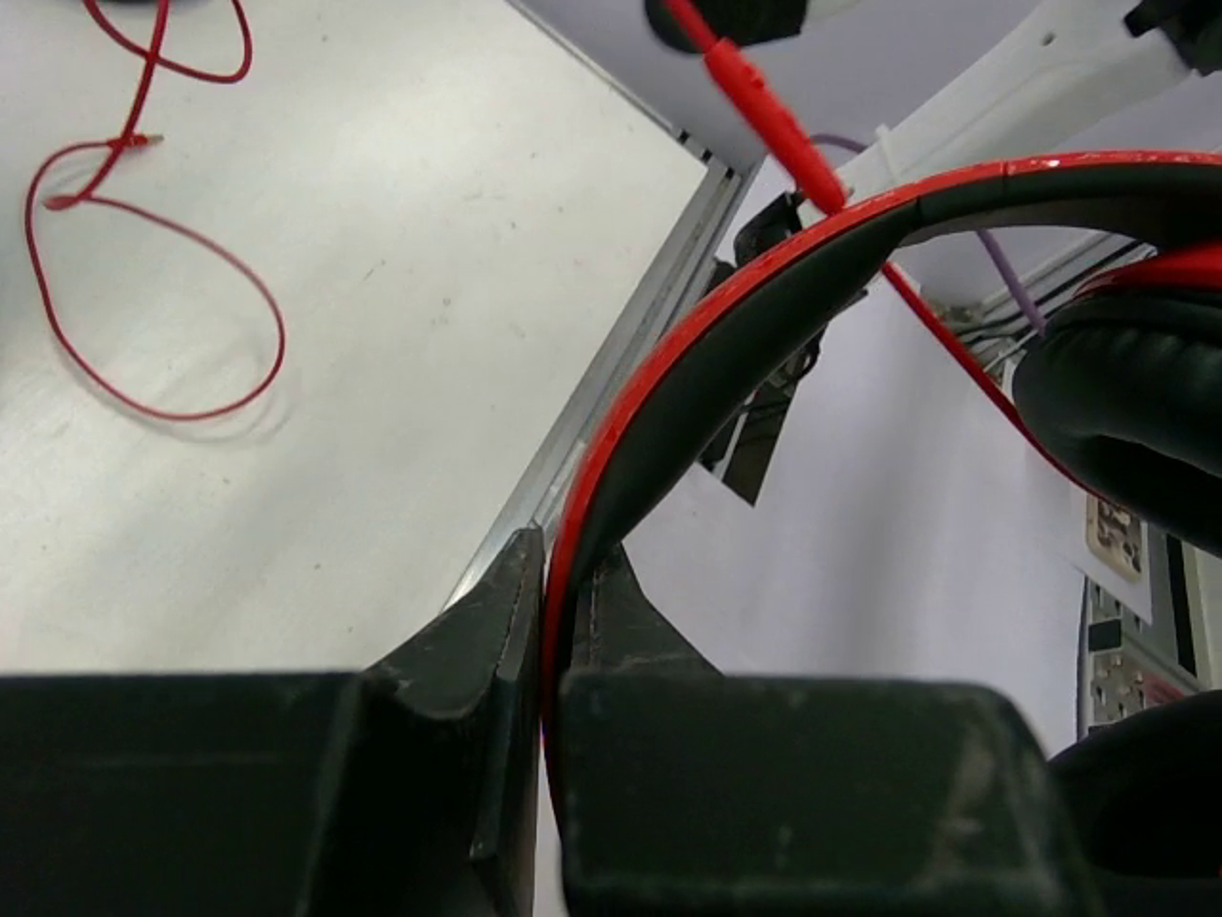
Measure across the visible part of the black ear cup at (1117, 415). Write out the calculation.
Real span ≈ 3.9 cm
Edges: (1117, 287), (1117, 503)
Span in the image = 503 - 287 = 216 px
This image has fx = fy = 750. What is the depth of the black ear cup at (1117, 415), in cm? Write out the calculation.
Depth = focal length × real span / span in the image = 750 × 3.9 / 216 = 13.5 cm
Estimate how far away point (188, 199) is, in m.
0.448
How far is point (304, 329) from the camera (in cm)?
45.1
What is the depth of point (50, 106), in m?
0.430
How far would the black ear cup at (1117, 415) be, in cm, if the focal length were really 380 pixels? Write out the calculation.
Depth = focal length × real span / span in the image = 380 × 3.9 / 216 = 6.9 cm
